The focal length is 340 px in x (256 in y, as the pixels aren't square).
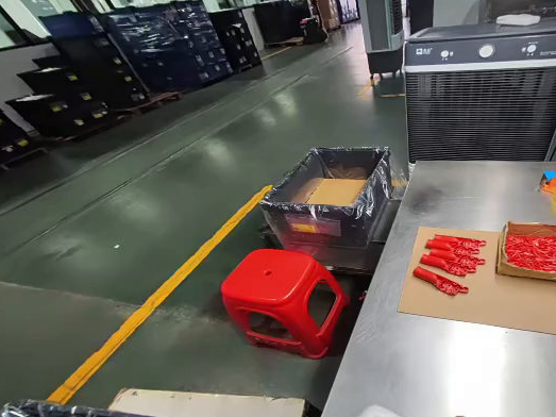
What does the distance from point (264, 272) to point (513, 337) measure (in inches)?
35.18

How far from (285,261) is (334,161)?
2.095 feet

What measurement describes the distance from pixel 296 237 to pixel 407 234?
1.853 feet

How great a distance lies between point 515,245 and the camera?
658 millimetres

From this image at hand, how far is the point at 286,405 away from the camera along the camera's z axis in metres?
0.774

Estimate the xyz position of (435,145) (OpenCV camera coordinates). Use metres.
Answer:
(0.706, -0.378, 1.417)

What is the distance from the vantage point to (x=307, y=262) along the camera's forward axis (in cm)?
122.6

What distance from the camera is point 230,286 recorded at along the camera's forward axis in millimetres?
1291

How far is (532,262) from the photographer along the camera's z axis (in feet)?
1.980

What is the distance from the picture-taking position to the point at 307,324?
1.209 m

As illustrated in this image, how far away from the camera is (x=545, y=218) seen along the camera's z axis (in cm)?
76.3

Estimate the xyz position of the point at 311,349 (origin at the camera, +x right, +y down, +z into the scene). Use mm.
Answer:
(137, 750, 1314)

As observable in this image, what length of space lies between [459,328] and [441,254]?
8.52 inches

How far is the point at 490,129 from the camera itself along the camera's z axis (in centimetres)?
122.7

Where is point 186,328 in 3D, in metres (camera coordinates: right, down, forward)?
(-0.434, 0.790, 1.776)

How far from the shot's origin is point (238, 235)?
2176 mm
